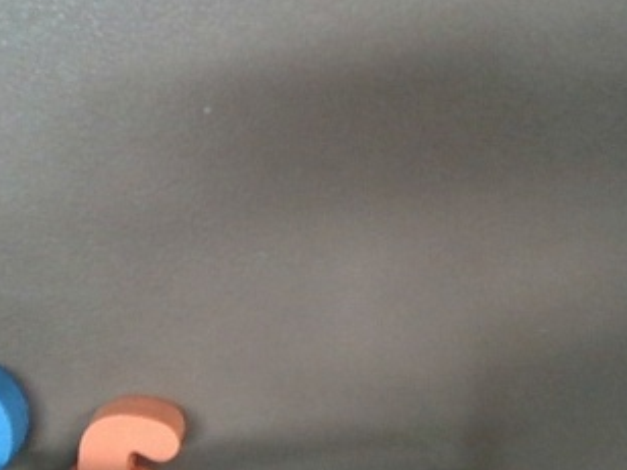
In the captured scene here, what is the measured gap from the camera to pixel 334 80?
0.441 ft

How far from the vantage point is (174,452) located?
0.145 metres

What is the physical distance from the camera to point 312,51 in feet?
0.437

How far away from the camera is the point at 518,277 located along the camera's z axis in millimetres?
142

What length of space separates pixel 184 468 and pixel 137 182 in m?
0.058

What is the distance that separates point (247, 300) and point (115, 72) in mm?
47

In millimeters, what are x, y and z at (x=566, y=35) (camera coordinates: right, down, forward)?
(42, -33, 131)

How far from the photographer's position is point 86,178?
140 millimetres

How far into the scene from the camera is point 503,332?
14.5 centimetres

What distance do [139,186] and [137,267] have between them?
0.015 meters

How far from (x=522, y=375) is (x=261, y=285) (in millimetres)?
51

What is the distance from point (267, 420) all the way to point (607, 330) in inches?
2.56

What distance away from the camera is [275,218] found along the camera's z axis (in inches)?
5.55

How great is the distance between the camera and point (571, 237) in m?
0.140

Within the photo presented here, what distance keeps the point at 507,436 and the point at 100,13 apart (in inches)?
4.21

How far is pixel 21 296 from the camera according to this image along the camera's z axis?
0.480 ft

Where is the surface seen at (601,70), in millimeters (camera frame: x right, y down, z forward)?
(48, -28, 133)

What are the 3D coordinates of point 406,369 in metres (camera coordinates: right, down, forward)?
(0.017, 0.025, 0.148)
